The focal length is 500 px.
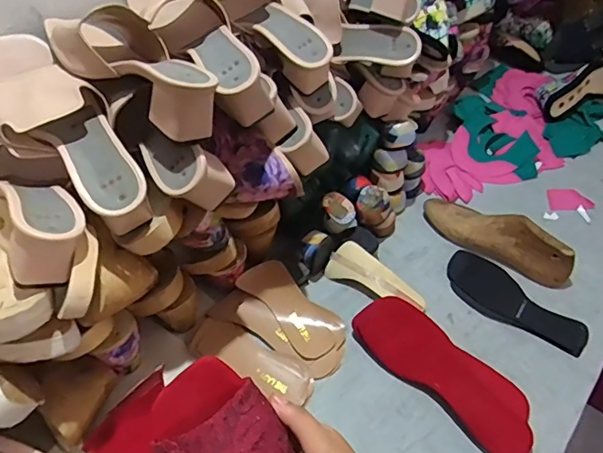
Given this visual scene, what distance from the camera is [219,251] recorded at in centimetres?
62.8

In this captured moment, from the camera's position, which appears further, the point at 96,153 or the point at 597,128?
the point at 597,128

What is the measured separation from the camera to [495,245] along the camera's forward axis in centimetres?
75.9

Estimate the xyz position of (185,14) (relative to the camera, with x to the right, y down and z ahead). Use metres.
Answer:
(-0.140, -0.258, 0.625)

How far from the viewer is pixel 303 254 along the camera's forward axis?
0.728 meters

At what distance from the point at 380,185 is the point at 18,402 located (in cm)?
56.7

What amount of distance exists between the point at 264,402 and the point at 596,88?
1082 mm

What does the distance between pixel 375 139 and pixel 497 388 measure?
40.5cm

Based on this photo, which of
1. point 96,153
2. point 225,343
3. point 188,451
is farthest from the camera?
point 225,343

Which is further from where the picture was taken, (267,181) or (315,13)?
(315,13)

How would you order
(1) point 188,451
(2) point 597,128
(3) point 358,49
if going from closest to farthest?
(1) point 188,451, (3) point 358,49, (2) point 597,128

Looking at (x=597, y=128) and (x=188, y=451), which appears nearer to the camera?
(x=188, y=451)

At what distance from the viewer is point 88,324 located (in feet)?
1.719

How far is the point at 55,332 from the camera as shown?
49.0cm

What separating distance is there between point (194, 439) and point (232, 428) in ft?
0.085

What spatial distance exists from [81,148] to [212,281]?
26.3 centimetres

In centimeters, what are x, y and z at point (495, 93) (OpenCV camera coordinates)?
(44.6, -30.6, 113.0)

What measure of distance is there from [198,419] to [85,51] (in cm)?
37.2

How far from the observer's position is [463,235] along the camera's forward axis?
786mm

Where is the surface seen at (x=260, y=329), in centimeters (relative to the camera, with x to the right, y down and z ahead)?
(-5.5, 13.8, 67.9)

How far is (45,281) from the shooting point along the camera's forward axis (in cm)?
46.8

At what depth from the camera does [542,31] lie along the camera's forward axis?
120.3 cm

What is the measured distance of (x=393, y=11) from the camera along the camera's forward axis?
0.691 m
